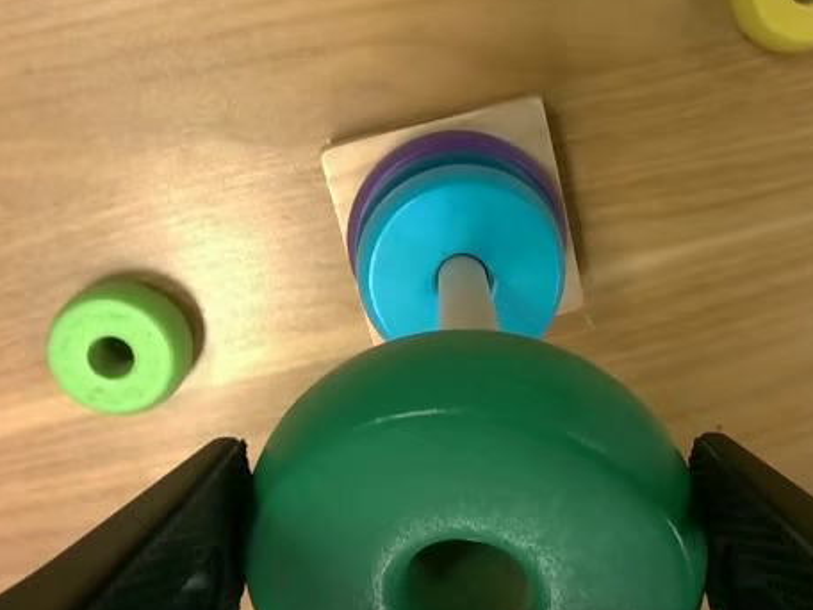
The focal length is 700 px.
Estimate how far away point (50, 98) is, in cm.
26.2
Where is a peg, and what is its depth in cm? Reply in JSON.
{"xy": [462, 293], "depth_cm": 17.4}
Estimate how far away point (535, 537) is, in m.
0.08
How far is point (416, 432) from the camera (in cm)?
7.5
